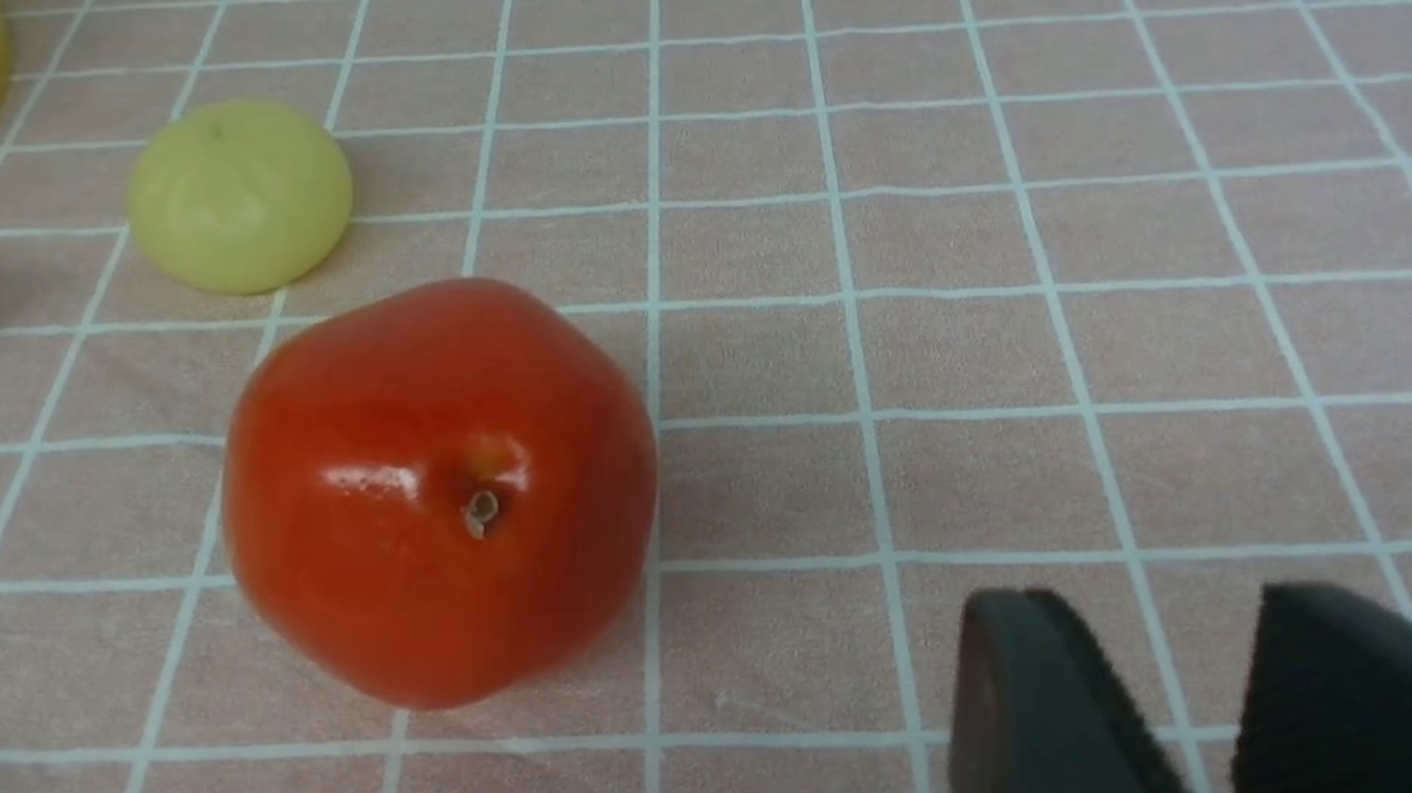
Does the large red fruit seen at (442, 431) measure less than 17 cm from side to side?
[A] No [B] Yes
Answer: [B]
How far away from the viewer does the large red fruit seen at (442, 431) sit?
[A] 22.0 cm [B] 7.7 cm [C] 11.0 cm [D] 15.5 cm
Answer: [A]
